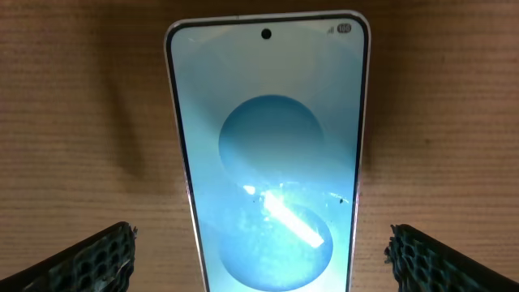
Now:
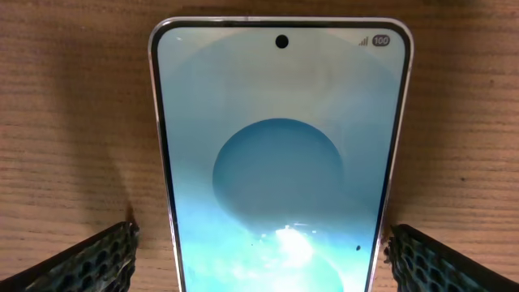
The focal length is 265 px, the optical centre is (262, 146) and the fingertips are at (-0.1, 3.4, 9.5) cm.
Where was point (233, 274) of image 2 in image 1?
[240, 228]
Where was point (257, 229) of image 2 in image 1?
[257, 189]
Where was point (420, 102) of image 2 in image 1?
[382, 77]
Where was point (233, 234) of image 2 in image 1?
[238, 194]
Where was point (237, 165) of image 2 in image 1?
[238, 135]
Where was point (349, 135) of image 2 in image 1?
[325, 107]
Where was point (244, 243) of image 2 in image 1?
[247, 201]
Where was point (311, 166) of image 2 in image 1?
[297, 134]
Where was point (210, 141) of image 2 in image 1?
[215, 116]
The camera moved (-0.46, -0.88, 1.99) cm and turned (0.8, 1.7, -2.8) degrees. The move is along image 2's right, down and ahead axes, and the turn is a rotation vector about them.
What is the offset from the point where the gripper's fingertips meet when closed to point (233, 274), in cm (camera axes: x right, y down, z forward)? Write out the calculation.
Match in image 1: (240, 228)
Lens distortion: small
With the camera's turn undone = (240, 228) rotated by (-0.8, -1.7, 2.8) degrees = (228, 231)
Disparity in y = 231 - 274 = -43 px
Pixels from centre = 231 - 146 = 85 px
Depth = (focal length * move down - pixels from centre * move ahead) / disparity = (265 * (-0.88) - 85 * 1.99) / (-43) = (-233.2 - 169.15) / (-43) = -402.35 / (-43) = 9.4 cm
Right of the camera = (x - centre x) * depth / focal length = (233 - 262) * 9.4 / 265 = -1.0 cm
Down from the camera = (y - centre y) * depth / focal length = (274 - 146) * 9.4 / 265 = 4.5 cm
From the fingertips = (right, down, depth) - fingertips = (-1.0, 4.5, 9.4) - (-0.1, 3.4, 9.5) = (-0.9, 1.1, -0.1) cm
Between the fingers? maybe
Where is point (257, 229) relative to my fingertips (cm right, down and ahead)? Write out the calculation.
Match in image 1: (257, 189)
Lens distortion: small
With the camera's turn undone = (257, 189) rotated by (-0.8, -1.7, 2.8) degrees = (247, 192)
Disparity in y = 192 - 229 = -37 px
Pixels from centre = 192 - 146 = 46 px
Depth = (focal length * move down - pixels from centre * move ahead) / disparity = (265 * (-0.88) - 46 * 1.99) / (-37) = (-233.2 - 91.54) / (-37) = -324.74 / (-37) = 8.8 cm
Right of the camera = (x - centre x) * depth / focal length = (257 - 262) * 8.8 / 265 = -0.2 cm
Down from the camera = (y - centre y) * depth / focal length = (229 - 146) * 8.8 / 265 = 2.8 cm
From the fingertips = (right, down, depth) - fingertips = (-0.2, 2.8, 8.8) - (-0.1, 3.4, 9.5) = (-0.1, -0.6, -0.7) cm
Between the fingers? yes
